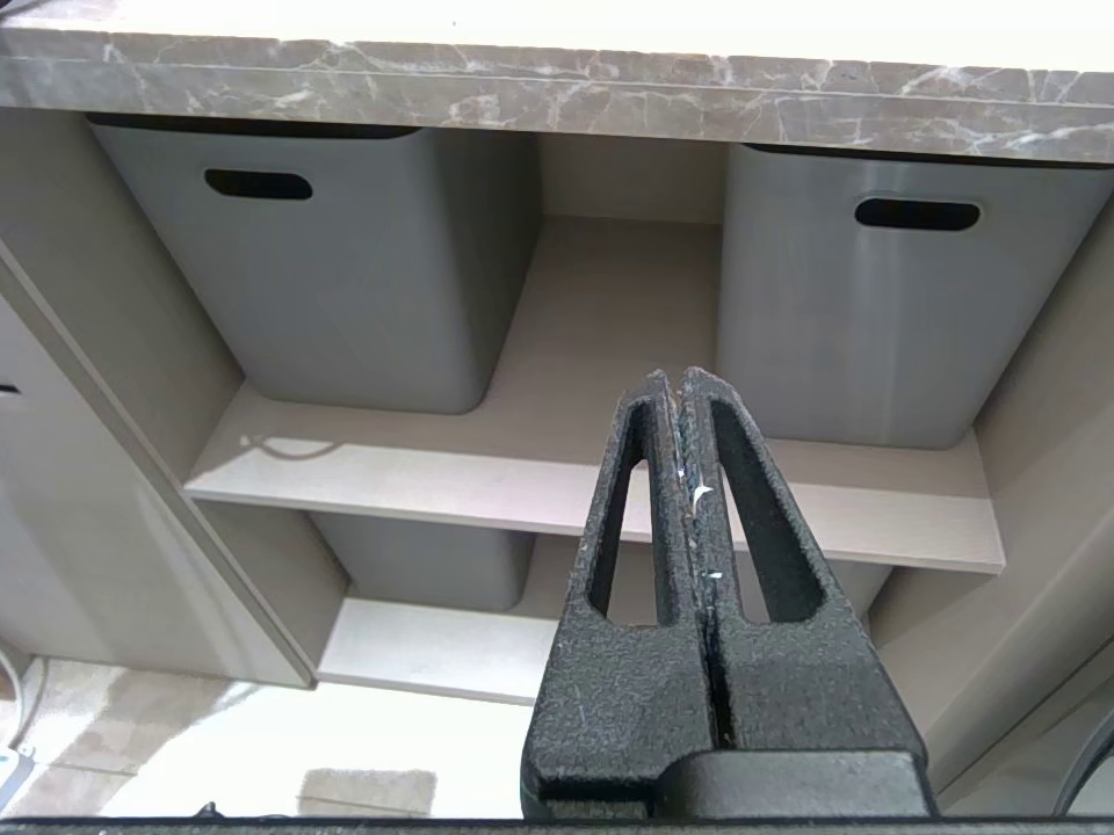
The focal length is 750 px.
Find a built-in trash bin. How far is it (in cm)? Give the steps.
Position in the image: (897, 253)
Opposite edges: (721, 289), (1039, 308)
Span in the image = sqrt((1039 - 721)^2 + (308 - 289)^2) = 319 px
Real span ≈ 22.8 cm
Distance = focal length * real span / span in the image = 750 * 22.8 / 319 = 53.6 cm
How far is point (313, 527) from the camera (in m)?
0.922
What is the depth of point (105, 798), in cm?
90.9
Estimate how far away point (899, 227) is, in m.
0.491
